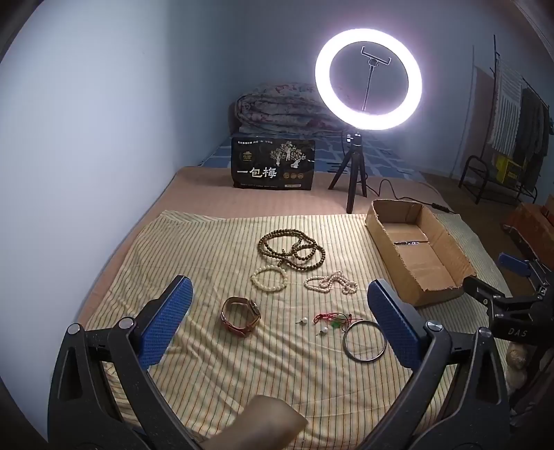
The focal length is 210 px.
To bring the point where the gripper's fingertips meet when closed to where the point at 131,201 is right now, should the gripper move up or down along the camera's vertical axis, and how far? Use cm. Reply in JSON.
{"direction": "up", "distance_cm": 7.8}

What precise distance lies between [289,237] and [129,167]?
0.412 metres

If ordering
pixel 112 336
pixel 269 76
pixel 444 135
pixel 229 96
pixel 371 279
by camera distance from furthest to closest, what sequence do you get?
pixel 444 135 → pixel 269 76 → pixel 229 96 → pixel 371 279 → pixel 112 336

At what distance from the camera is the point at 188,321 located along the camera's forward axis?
278 millimetres

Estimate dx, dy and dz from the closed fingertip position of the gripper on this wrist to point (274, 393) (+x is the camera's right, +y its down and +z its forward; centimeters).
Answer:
(-0.3, 18.3, 7.2)

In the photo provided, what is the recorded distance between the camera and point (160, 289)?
0.321 meters

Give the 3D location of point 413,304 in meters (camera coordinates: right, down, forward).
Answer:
(0.217, 0.134, 0.270)

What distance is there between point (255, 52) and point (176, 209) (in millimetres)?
1410

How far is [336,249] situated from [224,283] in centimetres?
22.7

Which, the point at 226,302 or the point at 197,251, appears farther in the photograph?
the point at 197,251

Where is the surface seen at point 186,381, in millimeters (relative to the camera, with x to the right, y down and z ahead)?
(-119, 212, 201)

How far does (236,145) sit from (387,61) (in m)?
0.453

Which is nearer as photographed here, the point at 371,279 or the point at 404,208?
the point at 371,279

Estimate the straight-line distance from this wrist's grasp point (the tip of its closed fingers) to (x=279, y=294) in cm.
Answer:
21.8

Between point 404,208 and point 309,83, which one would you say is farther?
point 309,83

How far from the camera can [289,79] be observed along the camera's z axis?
4.409ft

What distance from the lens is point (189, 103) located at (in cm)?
65.9

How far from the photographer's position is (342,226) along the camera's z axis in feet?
1.571

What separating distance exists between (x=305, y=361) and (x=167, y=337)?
9.26 inches

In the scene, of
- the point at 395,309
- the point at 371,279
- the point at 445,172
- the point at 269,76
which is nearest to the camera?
the point at 395,309

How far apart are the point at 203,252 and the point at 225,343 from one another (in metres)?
0.190

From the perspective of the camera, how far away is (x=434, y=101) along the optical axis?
1348 mm

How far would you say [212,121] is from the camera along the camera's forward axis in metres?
0.903

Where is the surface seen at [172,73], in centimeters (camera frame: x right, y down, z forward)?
(-33.4, -46.7, 50.2)

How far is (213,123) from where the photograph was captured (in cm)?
92.2

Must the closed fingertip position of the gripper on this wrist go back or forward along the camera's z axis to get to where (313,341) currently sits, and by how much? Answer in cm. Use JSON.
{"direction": "forward", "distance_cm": 13.4}

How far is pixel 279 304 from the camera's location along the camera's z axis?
1.038 feet
